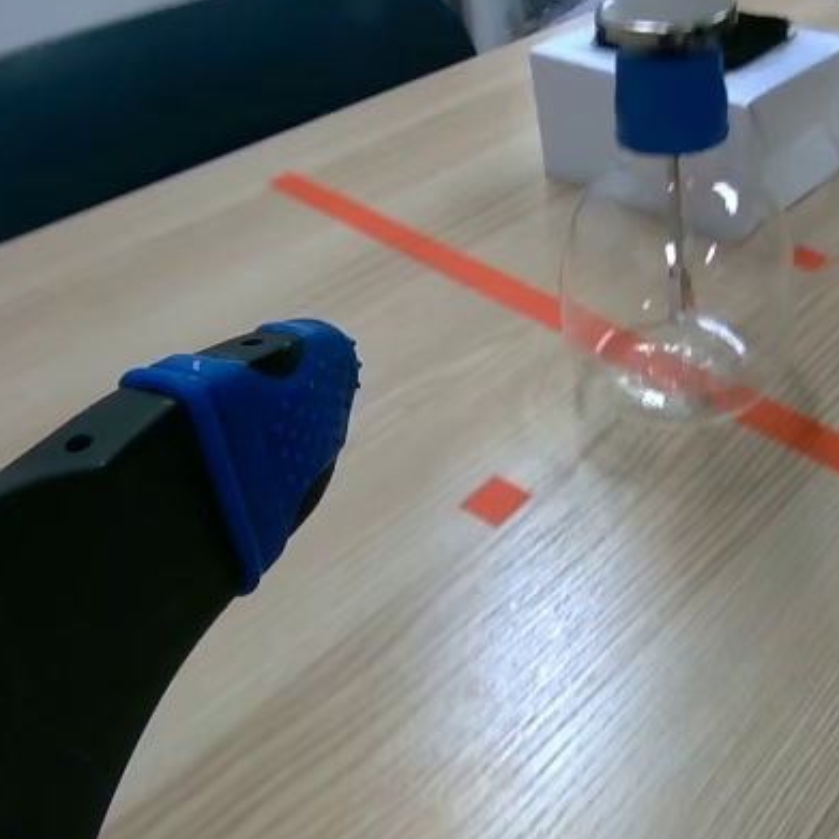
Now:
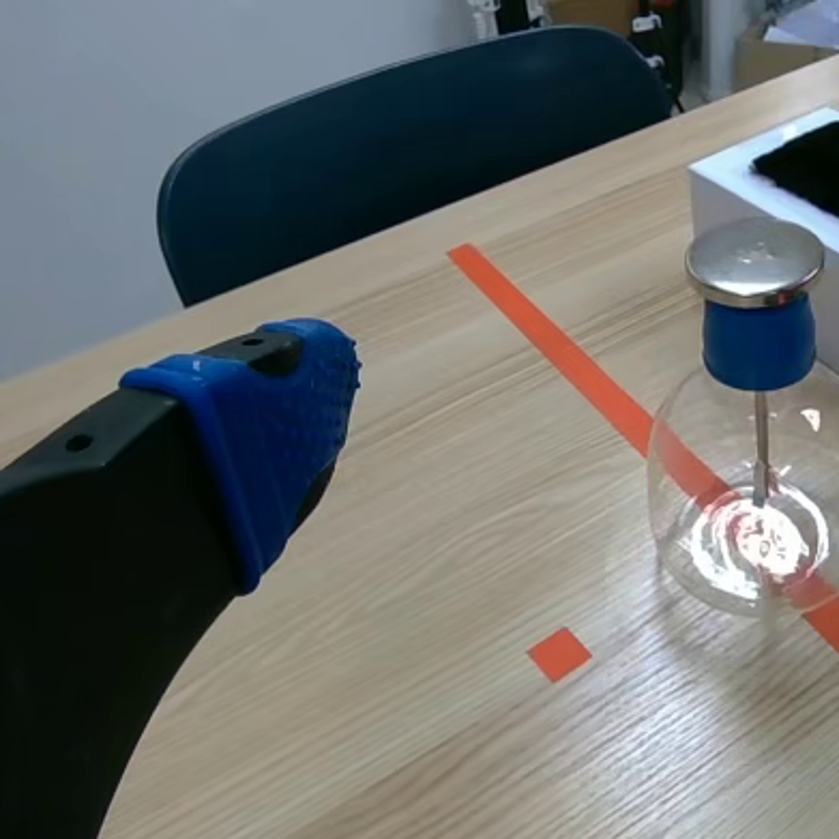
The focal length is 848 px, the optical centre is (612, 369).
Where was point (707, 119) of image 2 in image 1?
[515, 53]
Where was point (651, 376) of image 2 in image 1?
[522, 255]
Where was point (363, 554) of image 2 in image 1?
hidden
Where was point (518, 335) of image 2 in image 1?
[368, 241]
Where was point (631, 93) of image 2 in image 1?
[433, 28]
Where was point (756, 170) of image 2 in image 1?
[598, 44]
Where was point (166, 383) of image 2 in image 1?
on the gripper
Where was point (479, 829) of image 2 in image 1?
[451, 675]
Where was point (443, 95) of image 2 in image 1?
[232, 35]
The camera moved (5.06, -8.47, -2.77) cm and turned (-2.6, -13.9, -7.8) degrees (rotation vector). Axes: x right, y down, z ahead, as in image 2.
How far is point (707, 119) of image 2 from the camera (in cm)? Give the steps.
Same point in image 1: (515, 53)
Lens distortion: small
Corrected for the turn = (515, 53) rotated by (2.6, 13.9, 7.8) degrees = (769, 9)
Parallax in y = 9 − 119 = -110 px
Pixels from centre = 9 − 369 = -360 px
Depth = (focal length × move down − pixels from centre × move ahead) ÷ parallax = (848 × (-8.47) − (-360) × (-2.77)) ÷ (-110) = (-7182.56 − 997.2) ÷ (-110) = -8179.76 ÷ (-110) = 74.4 cm
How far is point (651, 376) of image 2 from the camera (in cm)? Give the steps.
Same point in image 1: (522, 255)
Lens distortion: small
Corrected for the turn = (522, 255) rotated by (2.6, 13.9, 7.8) degrees = (748, 217)
Parallax in y = 217 − 376 = -159 px
Pixels from centre = 217 − 369 = -152 px
Depth = (focal length × move down − pixels from centre × move ahead) ÷ parallax = (848 × (-8.47) − (-152) × (-2.77)) ÷ (-159) = (-7182.56 − 421.04) ÷ (-159) = -7603.6 ÷ (-159) = 47.8 cm
